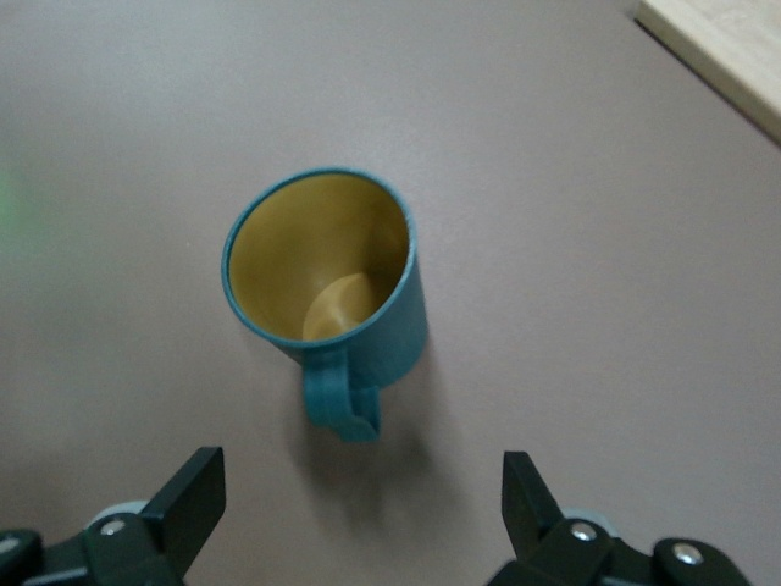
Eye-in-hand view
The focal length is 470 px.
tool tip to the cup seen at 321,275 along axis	11.7 centimetres
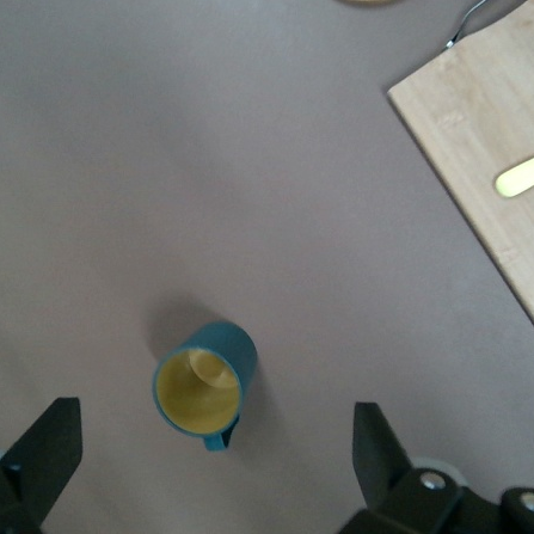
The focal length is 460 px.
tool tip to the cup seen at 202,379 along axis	31.4 centimetres
